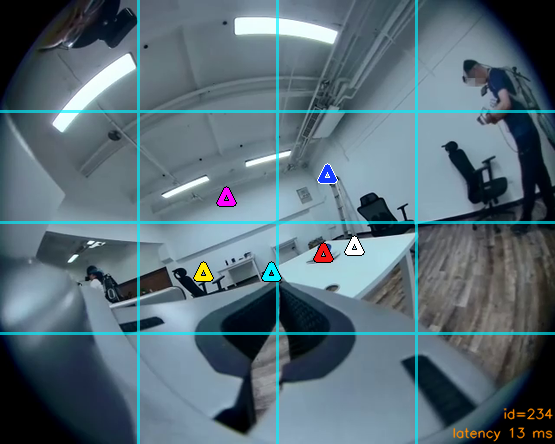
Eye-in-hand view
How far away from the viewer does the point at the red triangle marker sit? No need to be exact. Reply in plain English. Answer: The camera is 0.8 meters from the point at the red triangle marker.
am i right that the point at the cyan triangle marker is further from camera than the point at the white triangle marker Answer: Yes
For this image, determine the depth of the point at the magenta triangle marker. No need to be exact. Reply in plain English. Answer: 4.0 meters, roughly.
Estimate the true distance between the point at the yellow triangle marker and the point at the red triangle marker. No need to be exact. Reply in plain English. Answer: roughly 4.1 meters
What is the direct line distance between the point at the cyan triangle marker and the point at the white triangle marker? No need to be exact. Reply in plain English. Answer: roughly 3.4 meters
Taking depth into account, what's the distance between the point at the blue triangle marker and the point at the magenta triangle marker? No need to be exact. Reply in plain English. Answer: My estimate is 3.3 meters.
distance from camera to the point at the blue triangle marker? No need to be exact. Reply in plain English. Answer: 3.9 meters.
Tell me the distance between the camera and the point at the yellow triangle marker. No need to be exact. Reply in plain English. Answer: Roughly 3.6 meters from the viewpoint.
